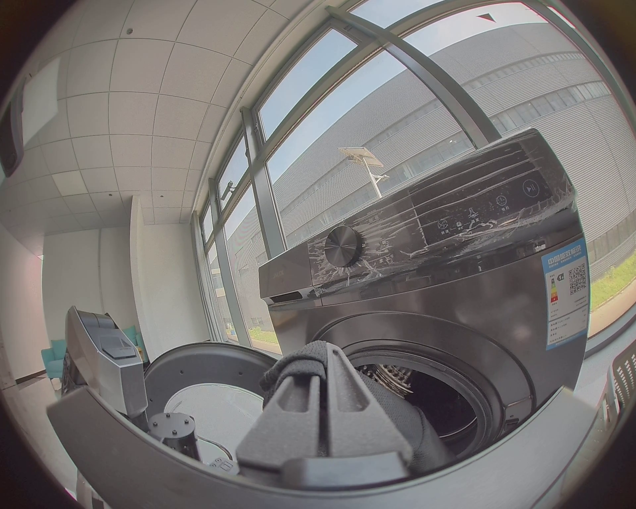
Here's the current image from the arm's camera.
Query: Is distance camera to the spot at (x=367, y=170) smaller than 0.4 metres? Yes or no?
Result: No.
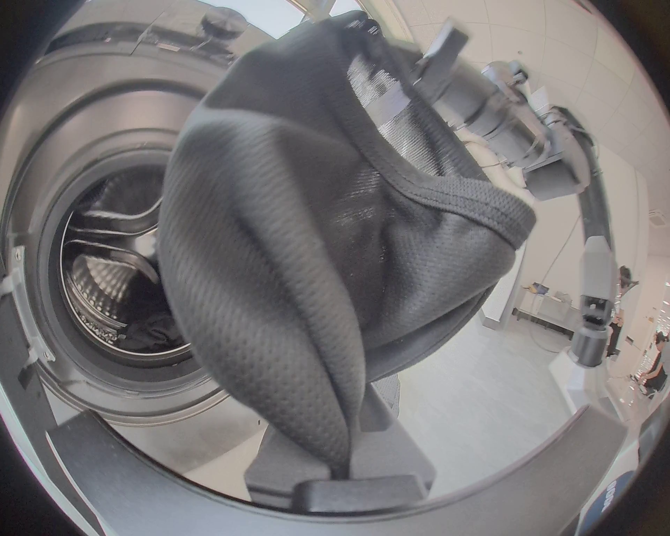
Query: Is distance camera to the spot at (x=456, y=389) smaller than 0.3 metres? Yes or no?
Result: No.
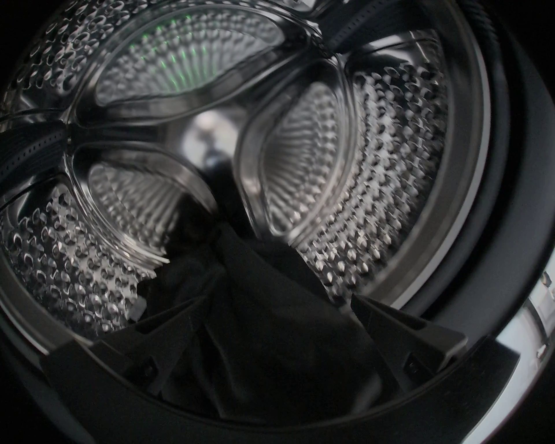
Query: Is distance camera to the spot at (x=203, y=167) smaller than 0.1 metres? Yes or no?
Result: No.
